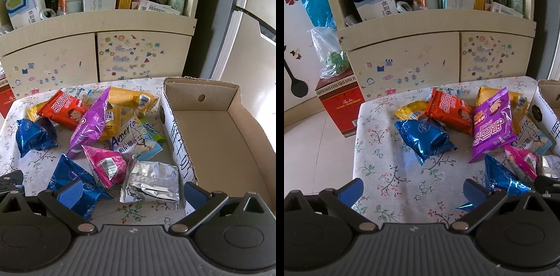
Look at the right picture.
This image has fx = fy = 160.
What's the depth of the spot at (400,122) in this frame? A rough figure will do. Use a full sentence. Along the camera's viewing axis, the spot at (400,122) is 26 cm out.
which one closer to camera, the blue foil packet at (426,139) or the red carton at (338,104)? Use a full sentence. From the camera's viewpoint, the closer of the blue foil packet at (426,139) and the red carton at (338,104) is the blue foil packet.
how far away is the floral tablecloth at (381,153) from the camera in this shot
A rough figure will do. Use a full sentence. The depth of the floral tablecloth at (381,153) is 28 cm.
